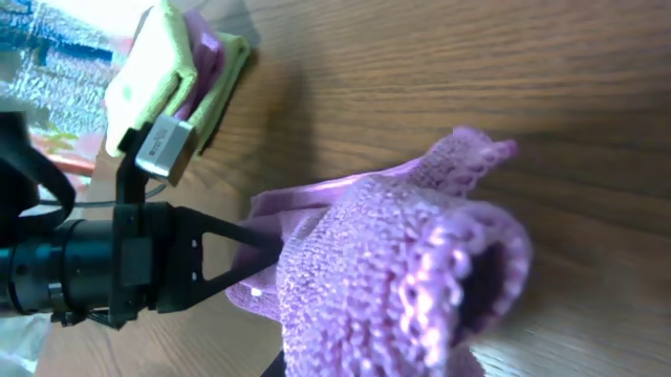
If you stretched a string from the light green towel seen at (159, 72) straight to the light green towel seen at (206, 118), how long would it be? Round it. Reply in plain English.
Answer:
Approximately 6 cm.
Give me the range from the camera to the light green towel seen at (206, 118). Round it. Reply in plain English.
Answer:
Depth: 37 cm.
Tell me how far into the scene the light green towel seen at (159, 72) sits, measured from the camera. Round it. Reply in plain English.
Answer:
Estimated at 33 cm.
